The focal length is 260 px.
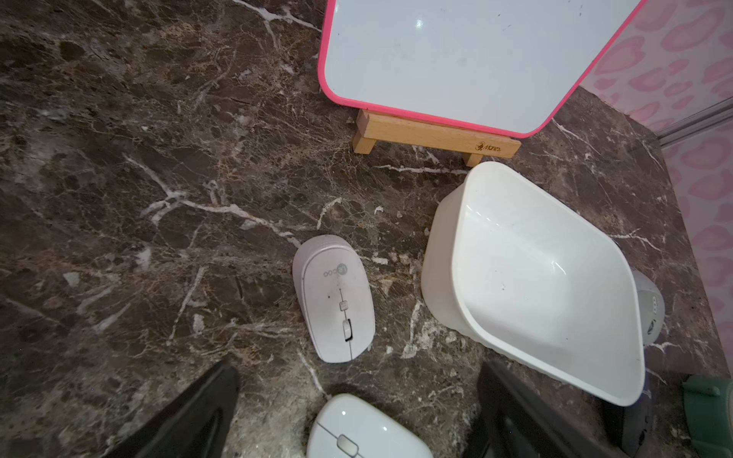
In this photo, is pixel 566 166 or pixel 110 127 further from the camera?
pixel 566 166

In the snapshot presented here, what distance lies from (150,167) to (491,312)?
1.136ft

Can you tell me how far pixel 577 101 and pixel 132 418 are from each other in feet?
2.422

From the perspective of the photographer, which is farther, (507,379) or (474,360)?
(474,360)

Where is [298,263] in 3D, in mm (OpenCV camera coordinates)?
(-48, 26, 206)

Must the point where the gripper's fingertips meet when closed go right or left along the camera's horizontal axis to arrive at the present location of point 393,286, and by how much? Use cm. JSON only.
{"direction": "right", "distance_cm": 3.4}

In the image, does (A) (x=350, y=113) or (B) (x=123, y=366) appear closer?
(B) (x=123, y=366)

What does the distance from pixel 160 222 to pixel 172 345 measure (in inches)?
3.34

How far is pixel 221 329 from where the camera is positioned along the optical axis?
0.192 meters

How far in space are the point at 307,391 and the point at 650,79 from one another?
808 mm

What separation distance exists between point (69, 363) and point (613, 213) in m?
0.678

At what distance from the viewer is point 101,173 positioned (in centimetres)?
19.0

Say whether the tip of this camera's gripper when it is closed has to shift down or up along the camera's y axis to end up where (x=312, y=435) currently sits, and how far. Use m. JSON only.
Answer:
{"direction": "down", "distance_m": 0.090}

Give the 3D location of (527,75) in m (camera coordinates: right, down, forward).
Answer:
(0.165, -0.139, 0.249)

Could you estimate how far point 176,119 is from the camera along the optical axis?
0.723 ft

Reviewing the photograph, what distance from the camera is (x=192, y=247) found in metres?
0.199

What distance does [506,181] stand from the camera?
26.7 cm

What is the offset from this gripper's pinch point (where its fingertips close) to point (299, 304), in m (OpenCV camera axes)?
(-0.050, 0.009, 0.121)

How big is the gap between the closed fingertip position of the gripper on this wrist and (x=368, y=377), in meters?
0.145

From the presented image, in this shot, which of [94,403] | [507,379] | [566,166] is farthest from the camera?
[566,166]

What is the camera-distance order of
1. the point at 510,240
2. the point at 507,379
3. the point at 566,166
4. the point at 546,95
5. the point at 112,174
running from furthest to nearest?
the point at 566,166 > the point at 510,240 > the point at 546,95 > the point at 112,174 > the point at 507,379

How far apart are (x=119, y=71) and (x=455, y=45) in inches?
11.09

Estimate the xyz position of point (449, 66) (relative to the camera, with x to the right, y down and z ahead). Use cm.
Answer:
(8.0, -13.3, 22.4)

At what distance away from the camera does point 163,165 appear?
8.16 inches

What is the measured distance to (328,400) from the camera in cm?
20.6

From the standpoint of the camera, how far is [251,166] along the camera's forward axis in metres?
0.233

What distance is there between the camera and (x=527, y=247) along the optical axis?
12.81 inches
